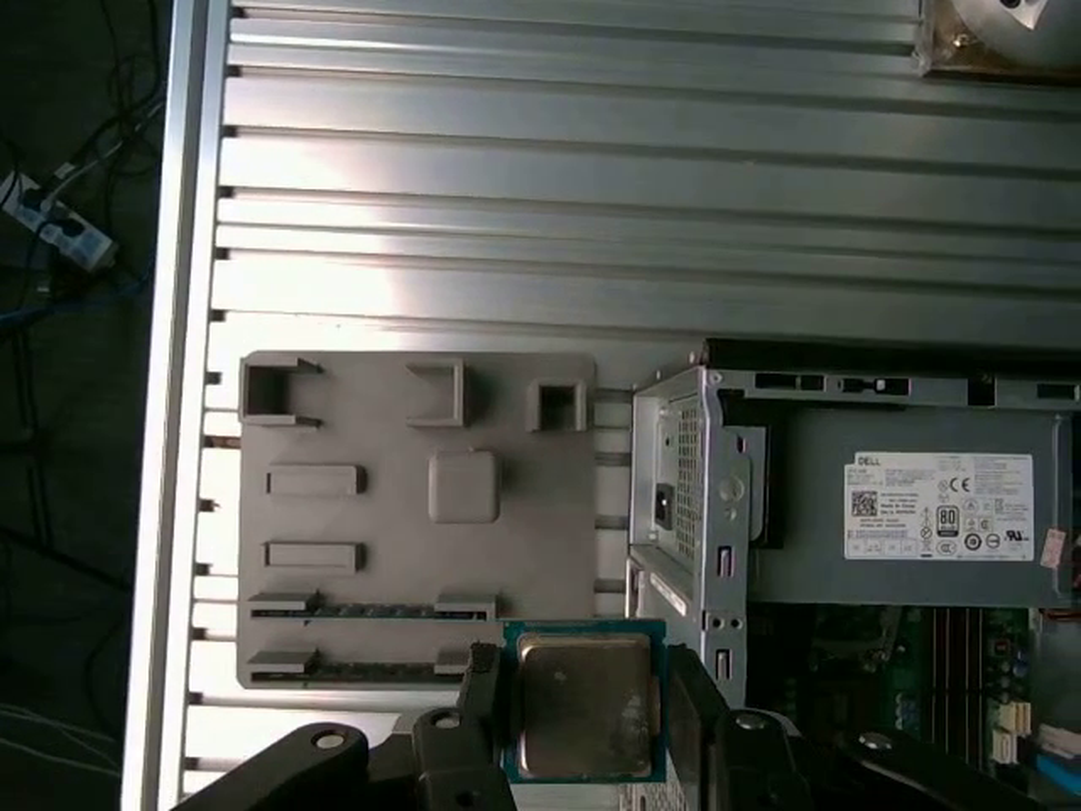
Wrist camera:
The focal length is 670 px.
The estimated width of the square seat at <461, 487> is 1.1 in.
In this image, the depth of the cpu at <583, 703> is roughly 5.9 in.
